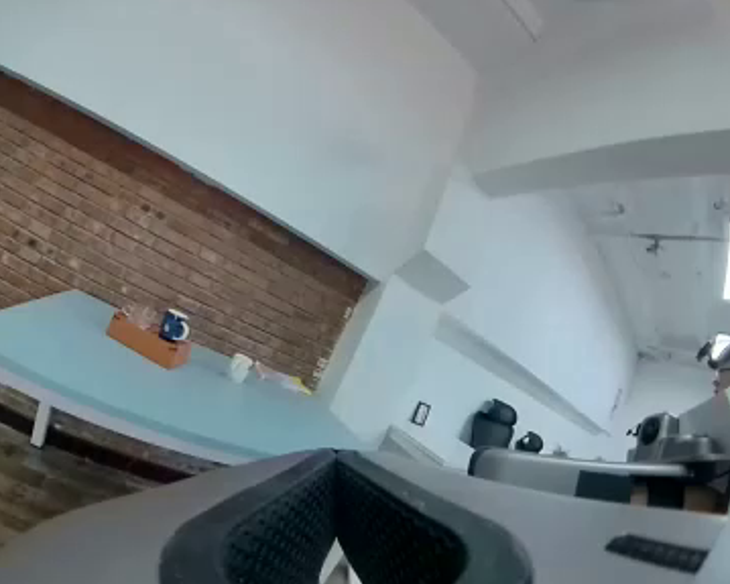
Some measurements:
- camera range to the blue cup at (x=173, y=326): 81.5 cm
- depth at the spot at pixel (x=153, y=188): 109.3 cm
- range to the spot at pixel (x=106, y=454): 102.4 cm
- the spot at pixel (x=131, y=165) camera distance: 103.1 cm
